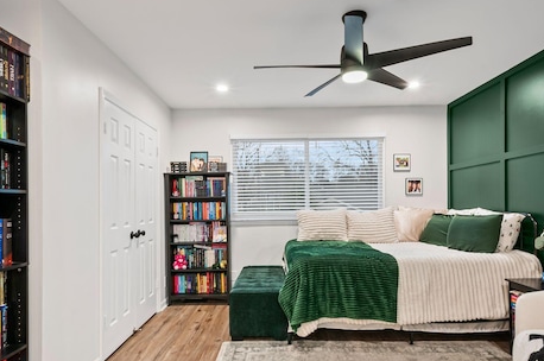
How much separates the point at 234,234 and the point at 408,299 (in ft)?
8.06

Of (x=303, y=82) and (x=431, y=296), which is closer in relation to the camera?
(x=431, y=296)

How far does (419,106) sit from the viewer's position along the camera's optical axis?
204 inches

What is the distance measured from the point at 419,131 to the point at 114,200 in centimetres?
400

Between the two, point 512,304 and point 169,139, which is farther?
point 169,139

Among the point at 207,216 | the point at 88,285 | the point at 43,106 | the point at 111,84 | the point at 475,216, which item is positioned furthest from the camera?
the point at 207,216

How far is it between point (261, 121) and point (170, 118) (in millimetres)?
1216

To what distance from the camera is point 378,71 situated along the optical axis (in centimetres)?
280

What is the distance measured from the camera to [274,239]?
4.94m

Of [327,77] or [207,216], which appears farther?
[207,216]

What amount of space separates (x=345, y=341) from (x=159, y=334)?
1.67m

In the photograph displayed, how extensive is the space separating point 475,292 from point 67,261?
313 cm

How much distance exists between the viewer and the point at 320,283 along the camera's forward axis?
3.03m

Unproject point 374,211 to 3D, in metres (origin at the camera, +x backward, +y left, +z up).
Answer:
(-4.63, -1.24, -0.39)

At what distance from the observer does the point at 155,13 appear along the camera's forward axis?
247cm

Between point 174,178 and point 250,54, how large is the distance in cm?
203

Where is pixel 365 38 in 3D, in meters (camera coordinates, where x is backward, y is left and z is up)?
(-3.01, -0.70, 1.08)

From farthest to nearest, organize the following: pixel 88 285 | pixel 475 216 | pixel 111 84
pixel 475 216 > pixel 111 84 > pixel 88 285

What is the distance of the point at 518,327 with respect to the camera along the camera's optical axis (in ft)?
7.24

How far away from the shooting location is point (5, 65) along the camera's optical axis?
1.79 meters

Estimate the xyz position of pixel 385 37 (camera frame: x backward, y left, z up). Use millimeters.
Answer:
(-2978, -845, 1072)

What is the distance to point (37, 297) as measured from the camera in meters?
1.90

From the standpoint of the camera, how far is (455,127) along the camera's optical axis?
5.01 meters
